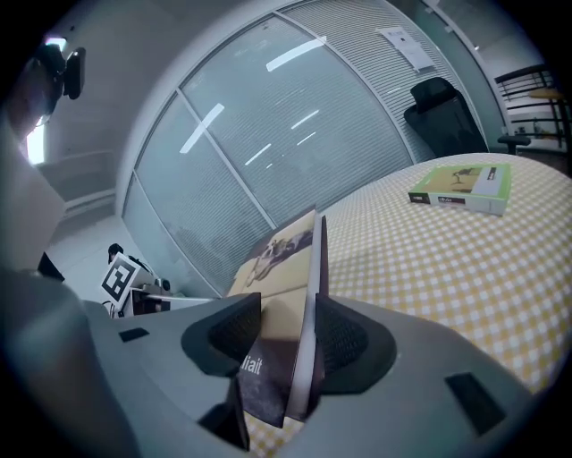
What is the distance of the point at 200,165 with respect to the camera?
0.907 m

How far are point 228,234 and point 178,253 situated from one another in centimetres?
81.6

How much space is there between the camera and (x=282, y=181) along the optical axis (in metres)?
0.869

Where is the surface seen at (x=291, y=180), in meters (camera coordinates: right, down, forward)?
(0.030, -0.319, 0.857)

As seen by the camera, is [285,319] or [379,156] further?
[379,156]

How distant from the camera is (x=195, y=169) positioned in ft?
3.028

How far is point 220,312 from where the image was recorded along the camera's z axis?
60mm

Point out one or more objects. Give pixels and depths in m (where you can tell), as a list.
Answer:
- green book (463, 188)
- brown book (279, 260): 0.132 m
- office chair (440, 112)

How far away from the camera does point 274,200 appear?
92.4 cm

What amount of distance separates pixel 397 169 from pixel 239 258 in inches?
55.35

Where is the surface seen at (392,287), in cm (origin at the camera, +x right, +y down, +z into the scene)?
(16.2, 9.0, 16.7)

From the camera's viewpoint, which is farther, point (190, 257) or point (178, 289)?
point (178, 289)

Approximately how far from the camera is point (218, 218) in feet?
3.427

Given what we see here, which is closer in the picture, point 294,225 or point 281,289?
point 281,289

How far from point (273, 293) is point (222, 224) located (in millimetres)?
1084

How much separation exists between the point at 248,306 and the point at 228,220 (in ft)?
3.476

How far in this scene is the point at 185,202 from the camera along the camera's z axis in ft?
3.423

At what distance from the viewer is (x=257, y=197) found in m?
0.935
